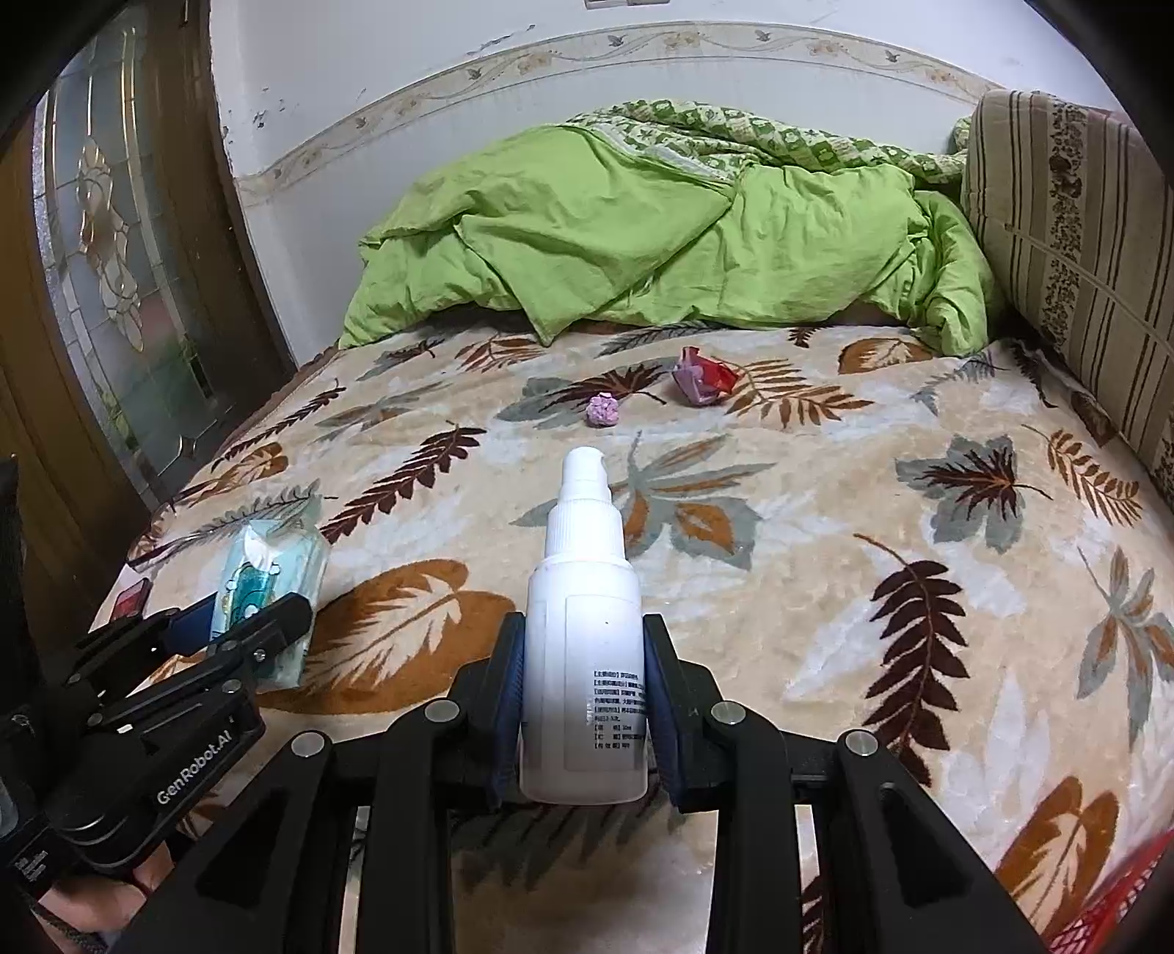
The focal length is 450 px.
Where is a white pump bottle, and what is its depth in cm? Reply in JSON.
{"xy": [584, 632], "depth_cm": 9.7}
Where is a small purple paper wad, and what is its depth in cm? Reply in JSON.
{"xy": [604, 409], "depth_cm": 36.8}
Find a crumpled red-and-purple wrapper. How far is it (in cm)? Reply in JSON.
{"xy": [703, 376], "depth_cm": 35.4}
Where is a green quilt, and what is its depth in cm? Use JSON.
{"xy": [661, 221], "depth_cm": 50.7}
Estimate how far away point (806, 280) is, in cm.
47.4
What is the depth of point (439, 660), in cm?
21.7
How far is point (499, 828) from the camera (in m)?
0.146
